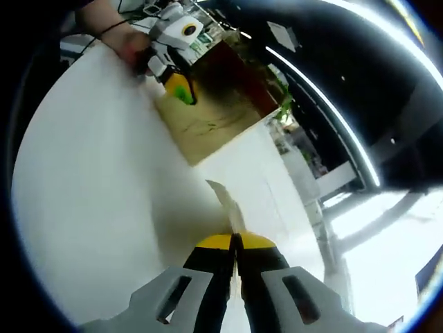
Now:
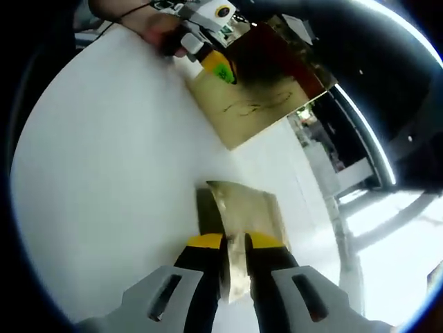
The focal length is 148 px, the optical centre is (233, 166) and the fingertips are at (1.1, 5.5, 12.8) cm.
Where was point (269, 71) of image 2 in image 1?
[228, 89]
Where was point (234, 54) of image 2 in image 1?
[197, 73]
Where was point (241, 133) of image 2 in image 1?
[200, 151]
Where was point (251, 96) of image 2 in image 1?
[210, 114]
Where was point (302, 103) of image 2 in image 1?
[257, 120]
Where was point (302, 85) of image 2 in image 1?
[257, 103]
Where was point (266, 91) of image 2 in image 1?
[224, 109]
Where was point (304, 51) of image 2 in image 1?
[262, 68]
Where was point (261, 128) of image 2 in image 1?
[219, 146]
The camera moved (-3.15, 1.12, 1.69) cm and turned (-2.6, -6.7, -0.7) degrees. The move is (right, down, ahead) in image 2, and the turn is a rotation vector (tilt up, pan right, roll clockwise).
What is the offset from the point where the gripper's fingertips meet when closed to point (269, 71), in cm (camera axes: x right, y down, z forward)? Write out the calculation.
In image 1: (228, 89)
Lens distortion: too large to triangulate
Depth ≈ 14.4 cm
Right of the camera ≈ 4.3 cm
Down from the camera ≈ -11.2 cm
Offset = (right, down, depth) - fingertips = (4.3, -11.2, 14.4) - (1.1, 5.5, 12.8) = (3.2, -16.7, 1.6) cm
Would closing now pinch that exact spot? no
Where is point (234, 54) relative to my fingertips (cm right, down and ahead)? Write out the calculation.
In image 1: (197, 73)
Lens distortion: too large to triangulate
Depth ≈ 15.3 cm
Right of the camera ≈ 0.2 cm
Down from the camera ≈ -14.6 cm
Offset = (right, down, depth) - fingertips = (0.2, -14.6, 15.3) - (1.1, 5.5, 12.8) = (-0.9, -20.1, 2.5) cm
Would closing now pinch that exact spot? no
